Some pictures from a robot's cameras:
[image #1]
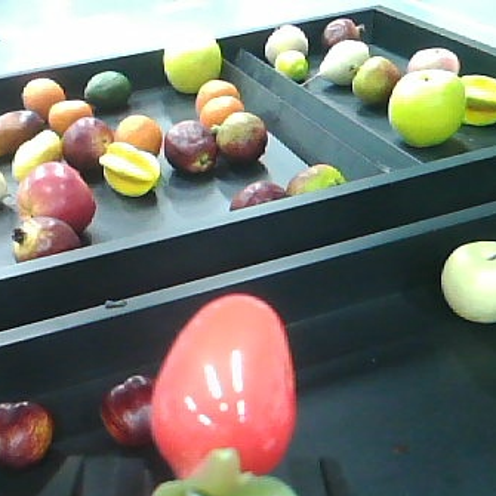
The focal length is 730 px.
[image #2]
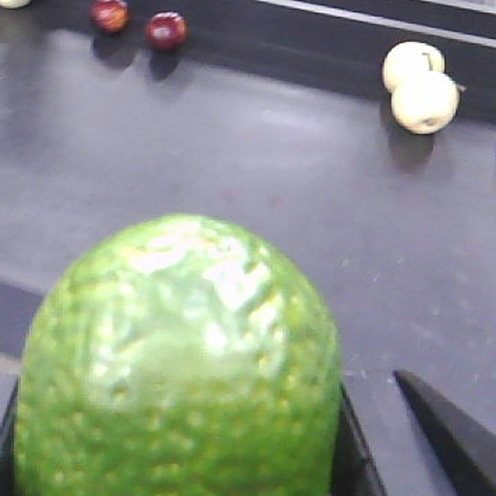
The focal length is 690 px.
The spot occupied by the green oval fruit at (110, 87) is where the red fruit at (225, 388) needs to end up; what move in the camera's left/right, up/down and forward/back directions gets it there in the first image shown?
169 millimeters to the left, then 435 millimeters up, then 1191 millimeters forward.
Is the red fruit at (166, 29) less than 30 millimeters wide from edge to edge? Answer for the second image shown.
No.
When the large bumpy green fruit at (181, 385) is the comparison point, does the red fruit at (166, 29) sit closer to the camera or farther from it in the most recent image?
Farther.
